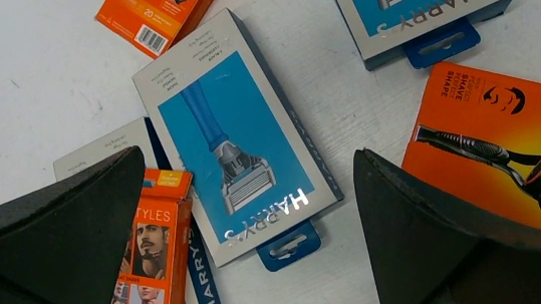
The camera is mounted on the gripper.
Prompt: Check whether the orange pack located at 148,301 sits less than 10 cm away from the jaw tips.
(A) No
(B) Yes
Response: A

